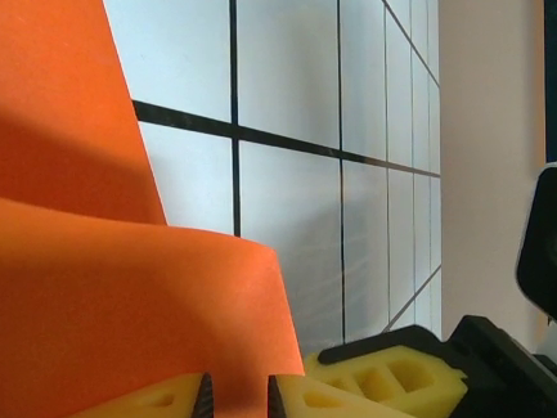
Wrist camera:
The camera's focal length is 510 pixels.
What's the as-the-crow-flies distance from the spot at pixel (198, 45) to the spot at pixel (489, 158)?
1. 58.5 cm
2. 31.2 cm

1

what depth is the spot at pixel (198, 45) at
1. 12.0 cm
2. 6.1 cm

1

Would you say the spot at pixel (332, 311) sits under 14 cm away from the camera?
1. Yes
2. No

2

